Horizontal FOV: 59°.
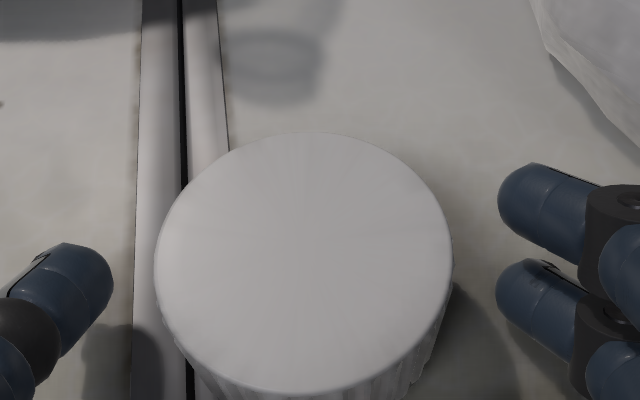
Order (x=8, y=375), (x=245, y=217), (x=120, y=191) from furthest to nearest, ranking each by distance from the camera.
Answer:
(x=120, y=191) → (x=245, y=217) → (x=8, y=375)

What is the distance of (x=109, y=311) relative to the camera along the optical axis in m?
0.140

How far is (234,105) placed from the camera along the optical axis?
6.99 inches

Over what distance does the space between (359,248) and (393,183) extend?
1.7cm

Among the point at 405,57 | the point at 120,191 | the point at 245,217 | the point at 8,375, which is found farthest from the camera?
the point at 405,57

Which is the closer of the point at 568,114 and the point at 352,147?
the point at 352,147

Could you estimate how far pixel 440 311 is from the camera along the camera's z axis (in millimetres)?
105

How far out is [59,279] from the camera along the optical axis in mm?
111

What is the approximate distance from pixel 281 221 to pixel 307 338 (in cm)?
2.6

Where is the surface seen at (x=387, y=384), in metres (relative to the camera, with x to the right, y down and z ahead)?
(0.013, 0.034, 0.105)

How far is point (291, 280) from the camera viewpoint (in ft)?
0.358

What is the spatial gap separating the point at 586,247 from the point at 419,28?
0.116m

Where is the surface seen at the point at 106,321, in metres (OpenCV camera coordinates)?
(-0.052, 0.030, 0.138)

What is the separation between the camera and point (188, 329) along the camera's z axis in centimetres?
10.4

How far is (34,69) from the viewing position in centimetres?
19.1

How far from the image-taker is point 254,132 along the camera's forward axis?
0.560 feet

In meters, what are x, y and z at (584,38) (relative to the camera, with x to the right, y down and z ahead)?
(0.069, -0.042, 0.147)

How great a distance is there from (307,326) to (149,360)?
49 millimetres

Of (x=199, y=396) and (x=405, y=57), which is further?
(x=405, y=57)

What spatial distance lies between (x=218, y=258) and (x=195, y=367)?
2.2 cm

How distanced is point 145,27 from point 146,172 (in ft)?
0.215

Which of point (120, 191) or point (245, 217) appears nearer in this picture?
point (245, 217)

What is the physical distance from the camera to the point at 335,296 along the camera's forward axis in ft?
0.350
